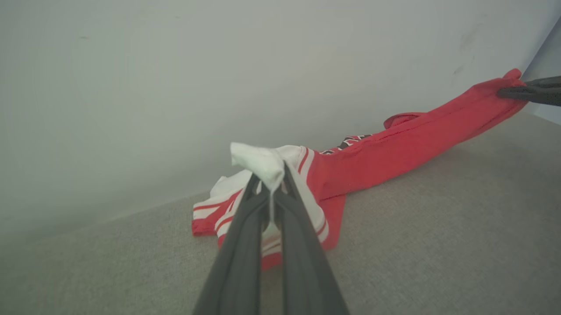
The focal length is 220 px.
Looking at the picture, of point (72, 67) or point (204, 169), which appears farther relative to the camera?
point (204, 169)

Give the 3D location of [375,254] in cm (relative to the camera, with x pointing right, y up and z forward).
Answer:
(8.5, -9.5, 19.0)

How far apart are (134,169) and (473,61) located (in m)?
0.860

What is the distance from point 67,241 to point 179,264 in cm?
12.7

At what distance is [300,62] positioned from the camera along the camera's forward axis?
40.6 cm

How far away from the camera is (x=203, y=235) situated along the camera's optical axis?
208 millimetres

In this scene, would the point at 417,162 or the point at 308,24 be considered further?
the point at 308,24

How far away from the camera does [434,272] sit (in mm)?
176

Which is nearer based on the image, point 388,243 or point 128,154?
point 388,243

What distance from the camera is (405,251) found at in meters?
0.193

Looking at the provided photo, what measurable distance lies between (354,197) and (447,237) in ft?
0.310

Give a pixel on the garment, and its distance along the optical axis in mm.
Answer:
[407, 144], 296 mm

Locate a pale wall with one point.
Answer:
(175, 87)

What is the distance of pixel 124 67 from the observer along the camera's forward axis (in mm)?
317

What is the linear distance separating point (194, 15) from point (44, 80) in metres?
0.238

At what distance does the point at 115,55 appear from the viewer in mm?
305

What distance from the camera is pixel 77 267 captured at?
181 millimetres

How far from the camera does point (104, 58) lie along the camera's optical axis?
302 mm

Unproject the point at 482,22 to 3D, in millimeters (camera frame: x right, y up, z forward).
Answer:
(501, 316, 499)
